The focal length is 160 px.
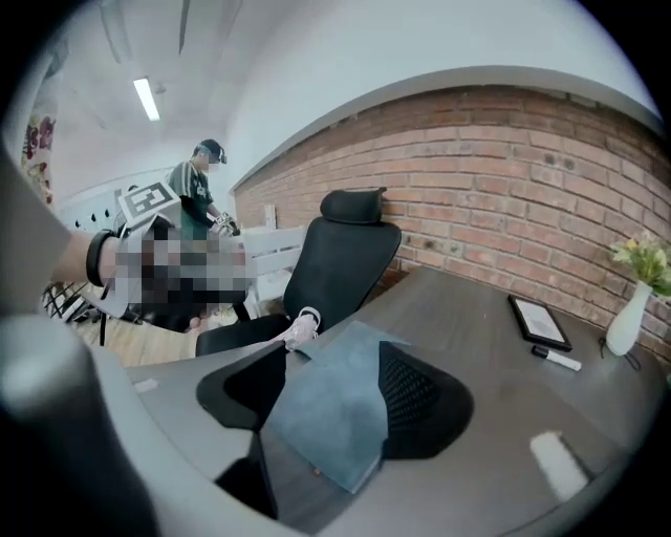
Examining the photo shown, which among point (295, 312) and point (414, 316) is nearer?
point (414, 316)

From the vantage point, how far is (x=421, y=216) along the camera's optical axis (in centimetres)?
55.8

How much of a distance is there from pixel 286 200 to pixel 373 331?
134.9 centimetres

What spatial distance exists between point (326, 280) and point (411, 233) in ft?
1.324

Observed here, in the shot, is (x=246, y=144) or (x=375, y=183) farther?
(x=246, y=144)

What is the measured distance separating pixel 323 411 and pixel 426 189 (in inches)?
27.19

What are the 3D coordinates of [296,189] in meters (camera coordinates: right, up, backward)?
(-0.306, 0.612, -1.161)

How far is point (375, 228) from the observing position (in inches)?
22.42

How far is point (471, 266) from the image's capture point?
0.461 meters

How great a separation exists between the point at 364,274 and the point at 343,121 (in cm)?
82.1

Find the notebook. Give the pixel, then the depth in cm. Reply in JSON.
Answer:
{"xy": [333, 404], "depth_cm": 15.6}

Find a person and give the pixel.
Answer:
[197, 188]

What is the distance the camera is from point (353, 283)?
0.561 metres

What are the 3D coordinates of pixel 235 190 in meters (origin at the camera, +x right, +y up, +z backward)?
(-2.133, 1.637, -2.880)

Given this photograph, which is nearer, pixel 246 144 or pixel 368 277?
pixel 368 277

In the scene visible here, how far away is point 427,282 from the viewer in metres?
0.465

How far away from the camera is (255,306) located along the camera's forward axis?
2.916 feet

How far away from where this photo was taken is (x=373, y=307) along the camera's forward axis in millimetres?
357

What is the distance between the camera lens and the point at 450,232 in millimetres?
493
